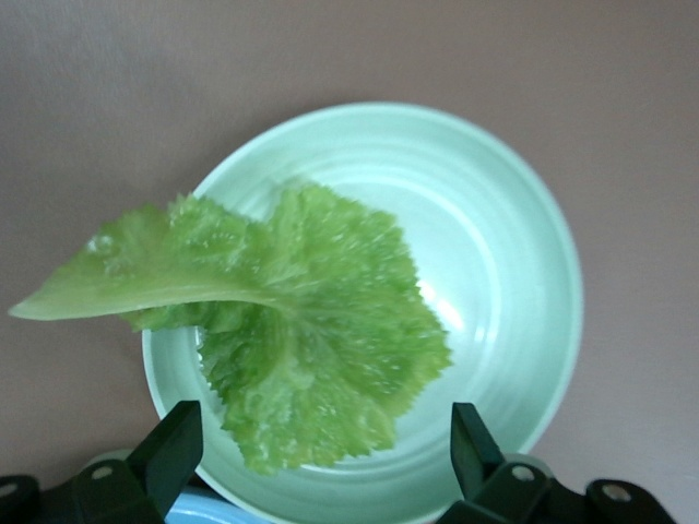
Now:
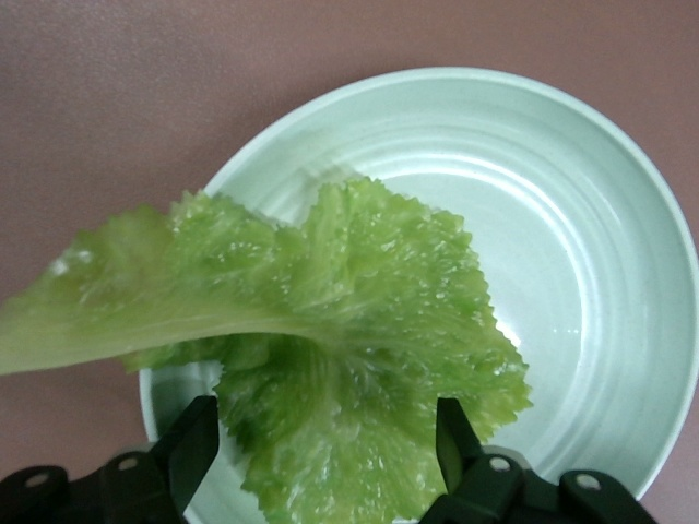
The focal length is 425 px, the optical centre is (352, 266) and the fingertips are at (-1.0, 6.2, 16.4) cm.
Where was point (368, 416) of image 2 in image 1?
[321, 372]
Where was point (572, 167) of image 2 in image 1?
[478, 179]
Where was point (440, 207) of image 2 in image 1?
[378, 208]
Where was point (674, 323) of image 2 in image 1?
[560, 300]
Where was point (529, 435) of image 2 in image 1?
[453, 389]
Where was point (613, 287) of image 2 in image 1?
[516, 272]
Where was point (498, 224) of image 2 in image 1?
[425, 221]
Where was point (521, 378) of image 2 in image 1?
[442, 342]
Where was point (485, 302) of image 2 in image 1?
[414, 283]
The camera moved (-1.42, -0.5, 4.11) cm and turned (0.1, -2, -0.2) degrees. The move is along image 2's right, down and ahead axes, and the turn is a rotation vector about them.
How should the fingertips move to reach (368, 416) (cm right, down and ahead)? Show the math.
Same point in image 1: (321, 372)
Lens distortion: small
Corrected for the turn = (321, 372) rotated by (-0.1, 2, 0.2) degrees = (336, 372)
Disparity in y = 372 - 416 = -44 px
Pixels from centre = 372 - 266 = 106 px
Depth = (focal length × move down - pixels from centre × move ahead) / disparity = (425 × (-0.5) - 106 × 4.11) / (-44) = (-212.5 - 435.66) / (-44) = -648.16 / (-44) = 14.7 cm
Right of the camera = (x - centre x) × depth / focal length = (368 - 352) × 14.7 / 425 = 0.6 cm
Down from the camera = (y - centre y) × depth / focal length = (416 - 266) × 14.7 / 425 = 5.2 cm
Offset = (right, down, depth) - fingertips = (0.6, 5.2, 14.7) - (-1.0, 6.2, 16.4) = (1.6, -1.0, -1.7) cm
Between the fingers? maybe
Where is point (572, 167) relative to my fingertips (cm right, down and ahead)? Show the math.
Same point in image 1: (478, 179)
Lens distortion: small
Corrected for the turn = (478, 179) rotated by (-0.1, 2, 0.2) degrees = (495, 179)
Disparity in x = 495 - 572 = -77 px
Pixels from centre = 495 - 352 = 143 px
Depth = (focal length × move right - pixels from centre × move ahead) / disparity = (425 × (-1.42) - 143 × 4.11) / (-77) = (-603.5 - 587.73) / (-77) = -1191.23 / (-77) = 15.5 cm
Right of the camera = (x - centre x) × depth / focal length = (572 - 352) × 15.5 / 425 = 8.0 cm
Down from the camera = (y - centre y) × depth / focal length = (167 - 266) × 15.5 / 425 = -3.6 cm
Offset = (right, down, depth) - fingertips = (8.0, -3.6, 15.5) - (-1.0, 6.2, 16.4) = (9.0, -9.8, -0.9) cm
Between the fingers? no
